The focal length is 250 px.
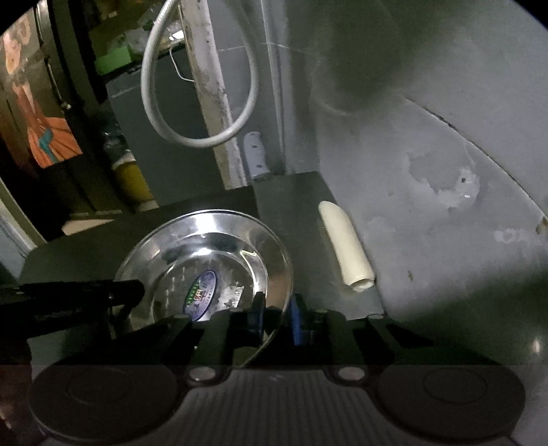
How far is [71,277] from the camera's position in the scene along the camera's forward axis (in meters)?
0.23

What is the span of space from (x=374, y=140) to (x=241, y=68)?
1.219ft

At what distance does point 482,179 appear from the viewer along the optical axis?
0.224ft

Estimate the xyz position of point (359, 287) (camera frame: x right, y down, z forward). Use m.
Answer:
(0.062, 0.038, 0.186)

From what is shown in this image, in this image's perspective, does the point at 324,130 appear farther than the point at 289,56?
No

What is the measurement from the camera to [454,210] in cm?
8.9

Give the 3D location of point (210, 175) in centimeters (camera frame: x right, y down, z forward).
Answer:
(-27.2, -25.4, 97.6)

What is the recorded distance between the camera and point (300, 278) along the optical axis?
0.648 feet

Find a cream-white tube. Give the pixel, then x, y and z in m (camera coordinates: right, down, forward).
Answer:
[346,244], at (0.053, 0.004, 0.193)

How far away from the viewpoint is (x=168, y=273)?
0.20 m

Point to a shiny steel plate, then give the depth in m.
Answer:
(206, 257), 0.208 m

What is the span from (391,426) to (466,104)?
10.1 centimetres

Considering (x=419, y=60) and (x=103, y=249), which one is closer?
(x=419, y=60)

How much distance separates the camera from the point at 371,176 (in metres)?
0.16

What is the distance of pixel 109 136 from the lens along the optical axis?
113.4 cm

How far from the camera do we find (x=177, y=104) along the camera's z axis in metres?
0.74

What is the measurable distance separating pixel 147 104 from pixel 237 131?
0.17 m

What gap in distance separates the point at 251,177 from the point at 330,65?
15.5 centimetres

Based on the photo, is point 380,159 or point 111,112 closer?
point 380,159

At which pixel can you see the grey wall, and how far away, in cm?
(428,172), 10.1 cm
